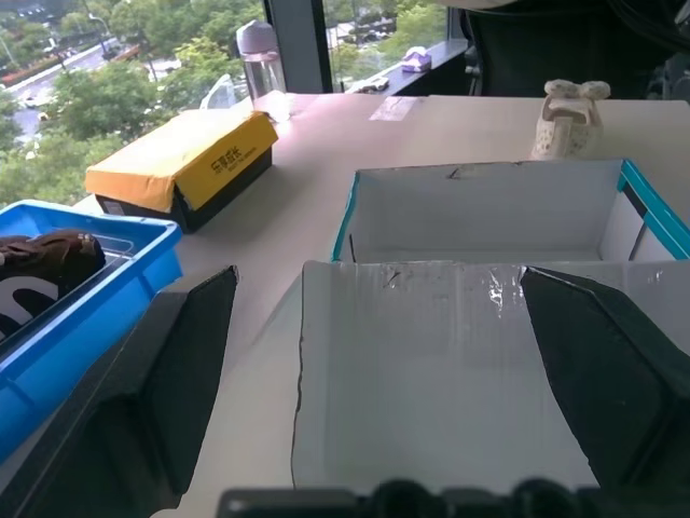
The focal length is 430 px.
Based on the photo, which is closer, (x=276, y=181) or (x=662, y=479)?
(x=662, y=479)

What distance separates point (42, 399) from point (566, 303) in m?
0.350

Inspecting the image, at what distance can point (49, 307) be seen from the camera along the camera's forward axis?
339mm

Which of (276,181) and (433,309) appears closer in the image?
(433,309)

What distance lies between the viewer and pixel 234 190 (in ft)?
1.725

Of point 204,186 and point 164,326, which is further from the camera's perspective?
point 204,186

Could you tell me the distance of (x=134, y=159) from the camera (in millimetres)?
479

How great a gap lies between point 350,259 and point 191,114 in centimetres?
40.0

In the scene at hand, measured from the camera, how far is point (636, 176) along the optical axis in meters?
0.305

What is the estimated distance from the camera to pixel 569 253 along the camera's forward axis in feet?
1.220

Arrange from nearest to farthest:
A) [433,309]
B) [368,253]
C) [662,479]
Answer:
[662,479], [433,309], [368,253]

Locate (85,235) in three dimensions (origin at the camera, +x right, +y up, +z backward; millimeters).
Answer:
(-239, 21, -390)

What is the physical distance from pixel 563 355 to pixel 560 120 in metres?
0.446

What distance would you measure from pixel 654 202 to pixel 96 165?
0.533 m

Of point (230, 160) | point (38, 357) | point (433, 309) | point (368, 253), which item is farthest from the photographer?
point (230, 160)

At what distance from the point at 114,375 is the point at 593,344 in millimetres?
79

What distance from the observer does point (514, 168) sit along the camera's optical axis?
35.4cm

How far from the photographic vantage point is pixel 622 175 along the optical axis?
326mm

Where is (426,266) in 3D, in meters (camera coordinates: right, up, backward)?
(0.043, -0.004, -0.221)

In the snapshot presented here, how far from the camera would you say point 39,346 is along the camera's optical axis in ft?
0.943

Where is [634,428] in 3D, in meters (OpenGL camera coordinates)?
(0.045, -0.027, -0.065)

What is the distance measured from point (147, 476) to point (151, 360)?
0.019 meters

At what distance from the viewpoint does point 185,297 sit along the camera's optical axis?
7.5cm
